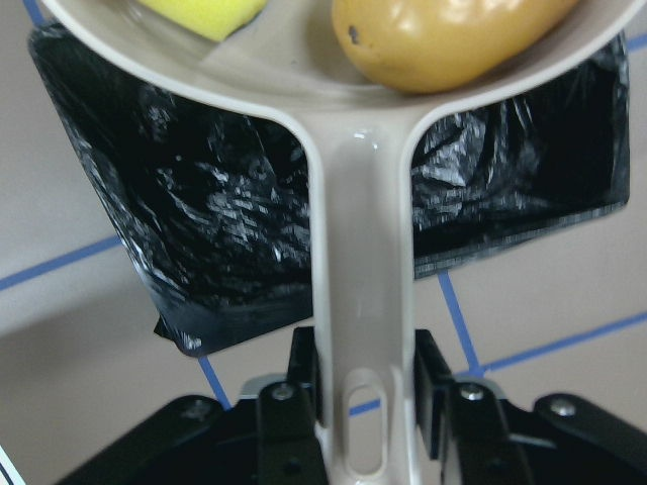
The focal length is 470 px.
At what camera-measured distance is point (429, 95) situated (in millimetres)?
176

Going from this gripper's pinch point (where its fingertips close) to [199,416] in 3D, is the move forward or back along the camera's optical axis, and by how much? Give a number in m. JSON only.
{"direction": "back", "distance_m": 0.057}

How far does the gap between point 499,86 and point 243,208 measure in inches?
9.15

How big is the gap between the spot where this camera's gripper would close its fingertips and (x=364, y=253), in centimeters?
3.7

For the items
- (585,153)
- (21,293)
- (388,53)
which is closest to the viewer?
(388,53)

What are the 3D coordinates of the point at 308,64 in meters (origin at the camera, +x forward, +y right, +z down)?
(0.192, -0.009, -0.072)

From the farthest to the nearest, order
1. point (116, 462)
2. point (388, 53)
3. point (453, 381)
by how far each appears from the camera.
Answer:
1. point (388, 53)
2. point (453, 381)
3. point (116, 462)

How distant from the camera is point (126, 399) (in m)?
0.46

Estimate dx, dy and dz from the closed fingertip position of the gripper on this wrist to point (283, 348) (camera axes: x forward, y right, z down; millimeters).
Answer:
(287, -57, 62)

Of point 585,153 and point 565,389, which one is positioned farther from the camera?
point 565,389

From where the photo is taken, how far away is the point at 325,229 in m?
0.14

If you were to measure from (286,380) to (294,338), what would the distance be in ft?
0.10

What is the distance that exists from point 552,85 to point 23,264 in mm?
465

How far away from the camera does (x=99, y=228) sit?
16.60 inches

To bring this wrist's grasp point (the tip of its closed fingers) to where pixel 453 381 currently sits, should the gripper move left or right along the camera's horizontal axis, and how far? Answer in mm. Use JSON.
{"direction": "right", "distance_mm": 19}

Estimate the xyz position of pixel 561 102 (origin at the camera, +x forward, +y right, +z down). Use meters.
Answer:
(0.323, 0.157, -0.095)

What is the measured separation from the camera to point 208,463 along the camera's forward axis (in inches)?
3.91

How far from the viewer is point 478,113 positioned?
1.212 feet

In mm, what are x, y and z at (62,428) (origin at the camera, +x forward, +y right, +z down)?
(472, -271, 189)

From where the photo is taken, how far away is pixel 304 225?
352 mm

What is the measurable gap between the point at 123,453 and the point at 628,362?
483 millimetres

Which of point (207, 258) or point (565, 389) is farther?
point (565, 389)

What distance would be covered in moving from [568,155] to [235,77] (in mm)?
245

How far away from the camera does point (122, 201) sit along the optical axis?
32.0 cm

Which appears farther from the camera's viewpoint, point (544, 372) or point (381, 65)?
point (544, 372)

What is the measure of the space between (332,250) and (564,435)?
0.259 feet

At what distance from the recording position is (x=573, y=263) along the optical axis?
0.42 m
